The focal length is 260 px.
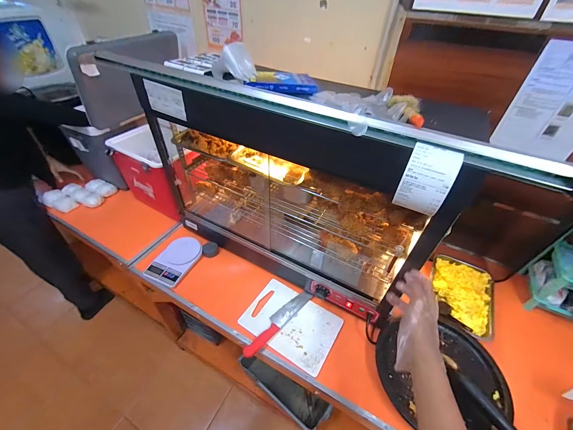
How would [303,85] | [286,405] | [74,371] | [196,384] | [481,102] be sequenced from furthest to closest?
[74,371] > [196,384] > [286,405] > [481,102] > [303,85]

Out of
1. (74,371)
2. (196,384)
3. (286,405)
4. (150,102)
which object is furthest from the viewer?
(74,371)

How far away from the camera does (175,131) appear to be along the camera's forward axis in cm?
86.6

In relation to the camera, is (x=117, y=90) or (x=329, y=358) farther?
(x=117, y=90)

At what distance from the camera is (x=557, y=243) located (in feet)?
2.97

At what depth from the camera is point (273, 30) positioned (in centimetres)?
100.2

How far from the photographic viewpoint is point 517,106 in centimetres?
76.9

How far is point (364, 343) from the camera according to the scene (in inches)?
32.53

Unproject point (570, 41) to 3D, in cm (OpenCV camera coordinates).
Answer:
(71.7, -43.8, 64.9)

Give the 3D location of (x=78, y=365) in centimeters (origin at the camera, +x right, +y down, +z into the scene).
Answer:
(-131.7, 95.2, 162.6)

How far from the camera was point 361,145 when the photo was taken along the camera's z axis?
0.89m

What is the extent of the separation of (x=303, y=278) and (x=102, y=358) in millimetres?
1614

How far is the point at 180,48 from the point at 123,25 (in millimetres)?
439

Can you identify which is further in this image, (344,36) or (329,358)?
(344,36)

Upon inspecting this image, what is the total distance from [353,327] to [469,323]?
0.40m

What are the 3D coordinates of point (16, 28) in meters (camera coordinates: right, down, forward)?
(-1.378, -0.954, 1.312)

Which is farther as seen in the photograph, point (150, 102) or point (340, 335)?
point (340, 335)

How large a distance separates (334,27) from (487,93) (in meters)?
0.55

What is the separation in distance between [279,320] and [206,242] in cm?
44.9

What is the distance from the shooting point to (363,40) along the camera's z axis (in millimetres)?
902

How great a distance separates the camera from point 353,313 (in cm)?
85.4

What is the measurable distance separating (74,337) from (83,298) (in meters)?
0.24

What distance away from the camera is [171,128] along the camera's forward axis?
0.85 meters
